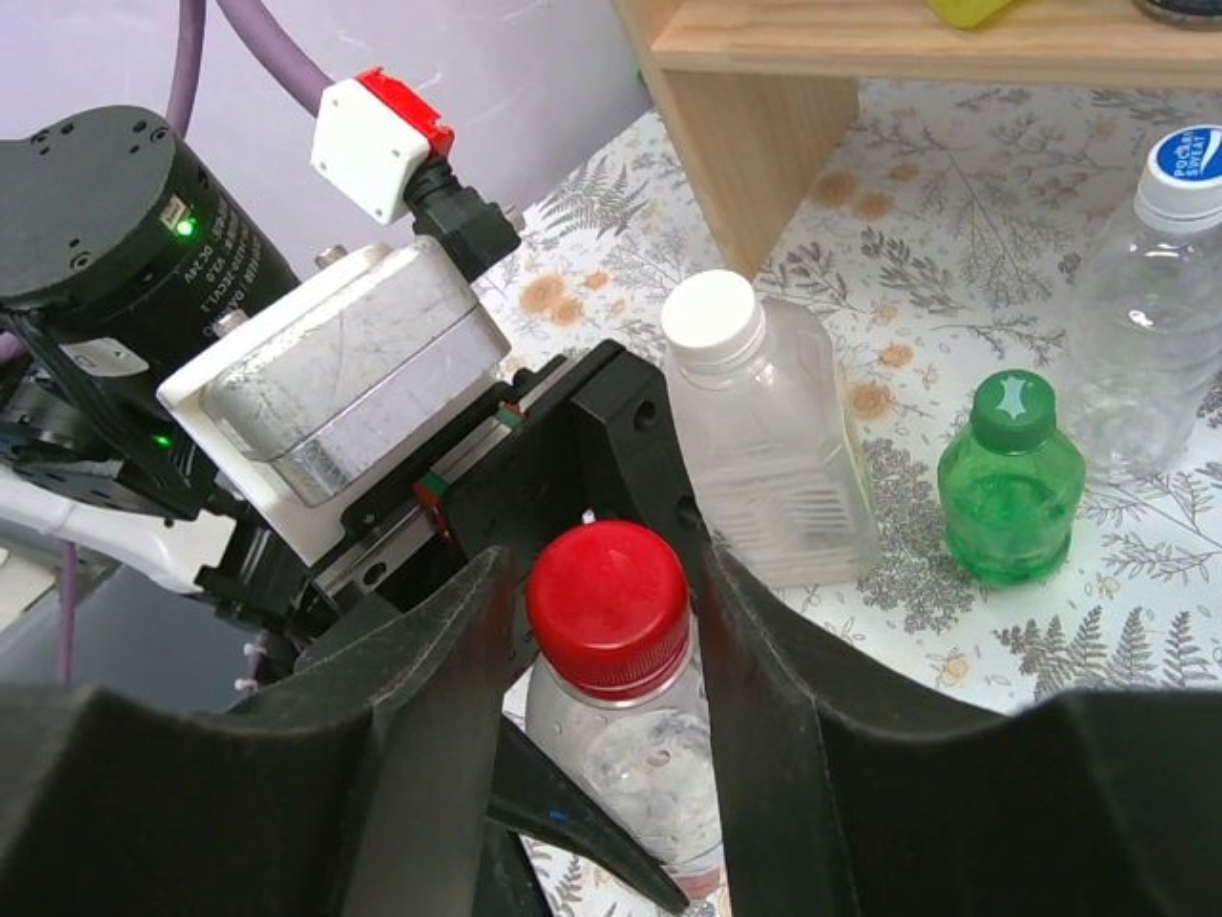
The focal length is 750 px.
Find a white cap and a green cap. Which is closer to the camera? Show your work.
White cap: at (1180, 180), depth ≈ 25.9 cm
Green cap: at (1016, 402), depth ≈ 29.6 cm
Comparison: 25.9 < 29.6
Closer to the camera: white cap
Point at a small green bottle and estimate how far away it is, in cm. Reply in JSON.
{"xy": [1012, 476], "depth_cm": 32.0}
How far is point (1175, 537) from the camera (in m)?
0.394
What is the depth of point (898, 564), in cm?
44.7
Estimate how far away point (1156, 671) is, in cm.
37.1
